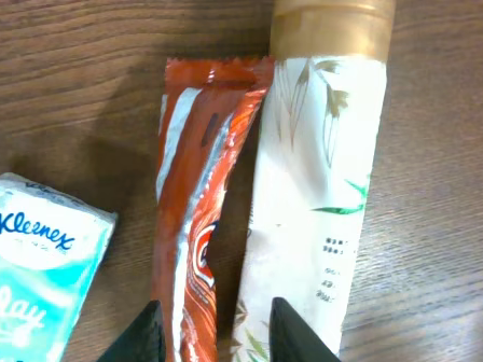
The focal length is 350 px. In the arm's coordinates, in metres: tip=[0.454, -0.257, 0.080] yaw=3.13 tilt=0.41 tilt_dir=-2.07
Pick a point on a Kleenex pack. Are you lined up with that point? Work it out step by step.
Kleenex pack: at (30, 246)
Going straight down, the gripper lands at: (196, 273)
Gap right in the picture ≈ -0.063 m
Gap up in the picture ≈ 0.008 m
Picture right, in the arm's axes = (cos(yaw), sin(yaw)) = (cos(3.13), sin(3.13)) = (-1.000, 0.012)
Picture up, in the arm's axes = (-sin(yaw), cos(yaw)) = (-0.012, -1.000)
Move = gap right × picture right + gap up × picture up = -0.063 × (-1.000, 0.012) + 0.008 × (-0.012, -1.000) = (0.063, -0.009) m
Target = tip + move = (0.454, -0.257) + (0.063, -0.009) = (0.517, -0.266) m
Length of the move = √(0.063² + (-0.009)²) = 0.064 m
Lined up (within 0.02 m)? 0.064 ≥ 0.02, so no
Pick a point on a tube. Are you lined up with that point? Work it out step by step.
Tube: at (330, 32)
Going straight down, the gripper lands at: (196, 273)
Gap right in the picture ≈ 0.047 m
Gap up in the picture ≈ 0.090 m
Picture right, in the arm's axes = (cos(yaw), sin(yaw)) = (cos(3.13), sin(3.13)) = (-1.000, 0.012)
Picture up, in the arm's axes = (-sin(yaw), cos(yaw)) = (-0.012, -1.000)
Move = gap right × picture right + gap up × picture up = 0.047 × (-1.000, 0.012) + 0.090 × (-0.012, -1.000) = (-0.048, -0.089) m
Target = tip + move = (0.454, -0.257) + (-0.048, -0.089) = (0.406, -0.346) m
Length of the move = √((-0.048)² + (-0.089)²) = 0.101 m
Lined up (within 0.02 m)? 0.101 ≥ 0.02, so no
